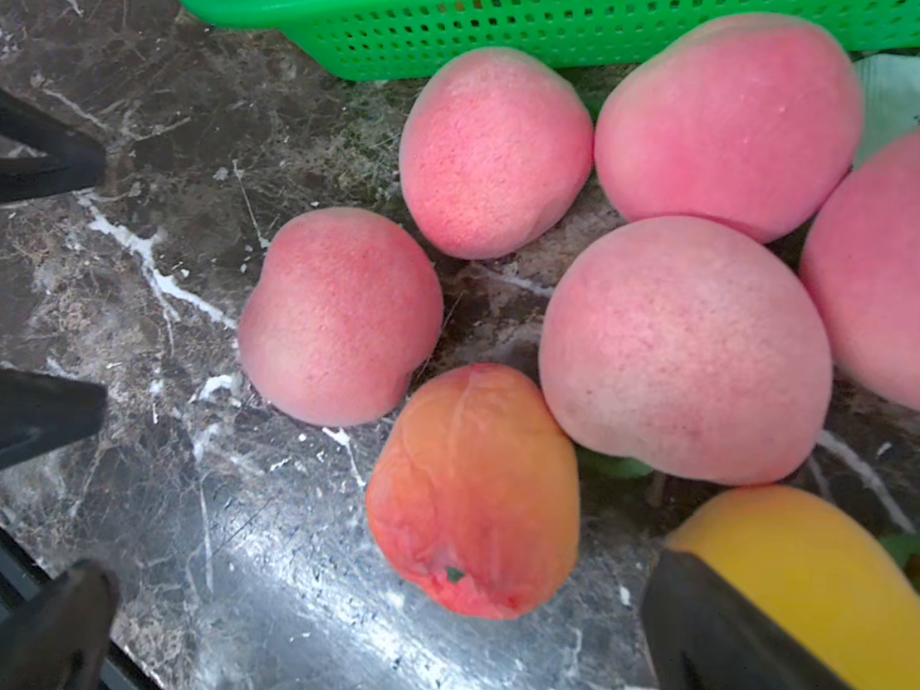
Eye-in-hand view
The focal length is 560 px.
Q: Still short of the orange-red peach at column 472, row 500 after the jaws advance 2 centimeters straight ahead?
A: yes
Q: Determine whether the orange-red peach at column 472, row 500 is positioned to the right of the gripper in the frame.
A: yes
